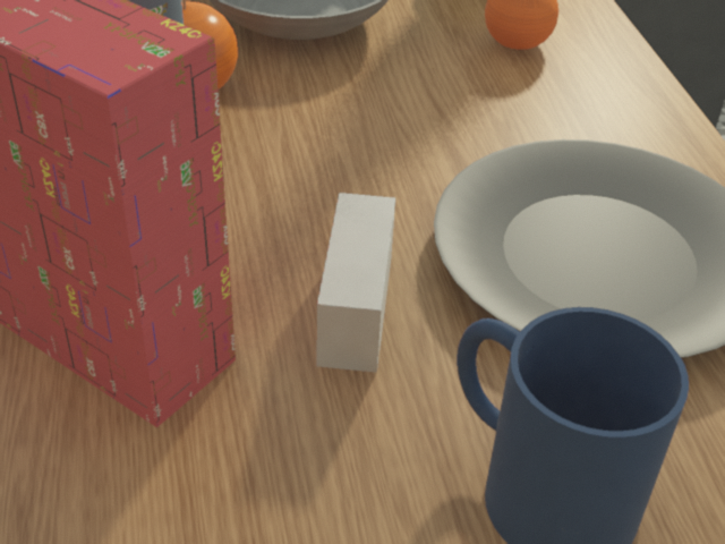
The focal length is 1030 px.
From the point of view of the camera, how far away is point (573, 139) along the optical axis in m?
0.720

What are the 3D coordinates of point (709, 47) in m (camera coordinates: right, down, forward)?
(0.750, -0.485, 2.219)

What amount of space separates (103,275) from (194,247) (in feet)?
0.146

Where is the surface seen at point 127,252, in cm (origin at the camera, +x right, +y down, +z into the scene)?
(-10.5, -0.9, 45.9)

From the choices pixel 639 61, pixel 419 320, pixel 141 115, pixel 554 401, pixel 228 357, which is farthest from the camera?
pixel 639 61

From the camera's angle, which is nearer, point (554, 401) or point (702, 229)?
point (554, 401)

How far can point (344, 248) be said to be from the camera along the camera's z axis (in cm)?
57.8

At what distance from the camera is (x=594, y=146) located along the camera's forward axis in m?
0.717

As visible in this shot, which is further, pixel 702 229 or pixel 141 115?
pixel 702 229

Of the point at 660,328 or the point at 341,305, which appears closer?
the point at 341,305

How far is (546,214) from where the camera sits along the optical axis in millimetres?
679

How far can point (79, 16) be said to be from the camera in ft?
1.479

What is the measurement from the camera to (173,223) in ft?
1.557

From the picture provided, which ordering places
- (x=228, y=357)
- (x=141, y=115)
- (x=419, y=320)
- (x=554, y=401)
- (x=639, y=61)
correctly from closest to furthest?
(x=141, y=115)
(x=554, y=401)
(x=228, y=357)
(x=419, y=320)
(x=639, y=61)

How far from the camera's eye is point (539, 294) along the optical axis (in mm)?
621

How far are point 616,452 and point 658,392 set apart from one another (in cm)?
5.9

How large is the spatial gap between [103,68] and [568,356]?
250 millimetres

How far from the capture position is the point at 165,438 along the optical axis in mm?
534

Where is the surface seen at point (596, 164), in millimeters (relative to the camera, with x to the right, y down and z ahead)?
(161, -74, 709)

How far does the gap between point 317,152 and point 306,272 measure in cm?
12.8

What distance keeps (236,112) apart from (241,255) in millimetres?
163

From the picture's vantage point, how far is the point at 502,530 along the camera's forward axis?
493 mm

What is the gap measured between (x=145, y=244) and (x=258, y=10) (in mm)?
462
